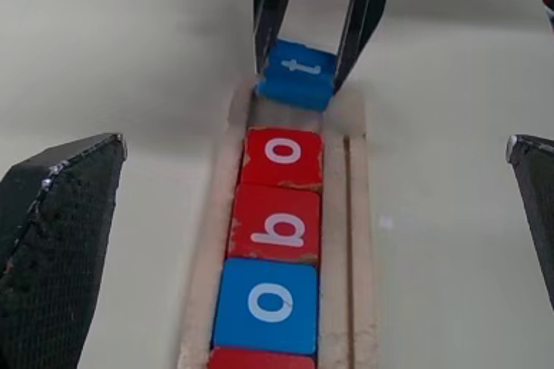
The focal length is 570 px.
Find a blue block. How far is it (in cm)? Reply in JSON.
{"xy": [268, 298], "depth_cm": 17.7}
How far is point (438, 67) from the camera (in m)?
0.286
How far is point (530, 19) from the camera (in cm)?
33.0
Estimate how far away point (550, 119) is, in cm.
26.4
